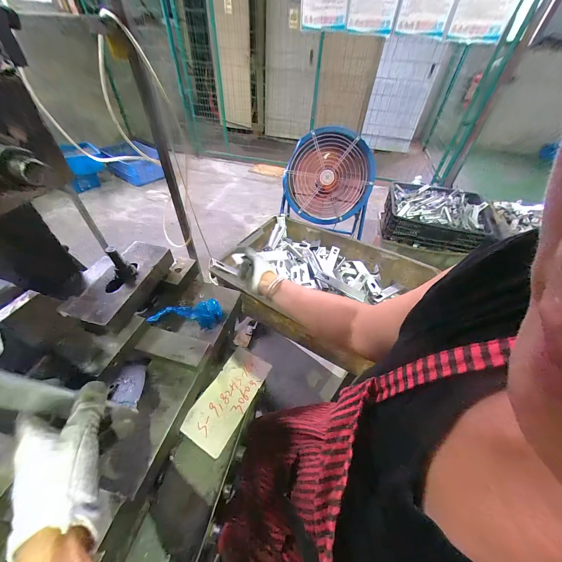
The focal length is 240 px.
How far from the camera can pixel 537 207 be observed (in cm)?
150.2

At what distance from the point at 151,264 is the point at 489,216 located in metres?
1.866

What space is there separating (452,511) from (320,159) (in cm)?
130.2

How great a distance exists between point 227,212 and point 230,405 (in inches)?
77.23

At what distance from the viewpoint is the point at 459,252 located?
5.131 feet

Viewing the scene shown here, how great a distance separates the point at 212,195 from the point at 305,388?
1939 millimetres

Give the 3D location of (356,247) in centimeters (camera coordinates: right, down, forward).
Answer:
(26.3, -11.5, 84.8)

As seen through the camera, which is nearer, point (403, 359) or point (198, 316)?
point (403, 359)

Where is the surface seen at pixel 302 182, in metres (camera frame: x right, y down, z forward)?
(0.120, -0.539, 1.339)

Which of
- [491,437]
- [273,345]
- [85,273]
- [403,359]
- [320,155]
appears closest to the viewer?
[491,437]

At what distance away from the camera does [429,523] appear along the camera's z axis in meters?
0.137

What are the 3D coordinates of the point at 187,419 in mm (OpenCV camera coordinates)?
(-179, 264, 467)

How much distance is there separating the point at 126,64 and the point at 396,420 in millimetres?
1227

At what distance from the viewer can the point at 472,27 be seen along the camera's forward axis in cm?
177.6

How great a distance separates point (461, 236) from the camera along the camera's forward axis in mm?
1492

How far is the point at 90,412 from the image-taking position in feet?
0.769

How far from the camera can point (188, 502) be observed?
40.3 centimetres

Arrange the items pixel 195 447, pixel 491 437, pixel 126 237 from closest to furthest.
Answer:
pixel 491 437 < pixel 195 447 < pixel 126 237

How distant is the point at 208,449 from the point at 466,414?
0.455 metres

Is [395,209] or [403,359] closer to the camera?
[403,359]

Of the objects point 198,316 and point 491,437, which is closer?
point 491,437

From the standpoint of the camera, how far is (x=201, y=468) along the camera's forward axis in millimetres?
431

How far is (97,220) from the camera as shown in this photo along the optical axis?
77.11 inches
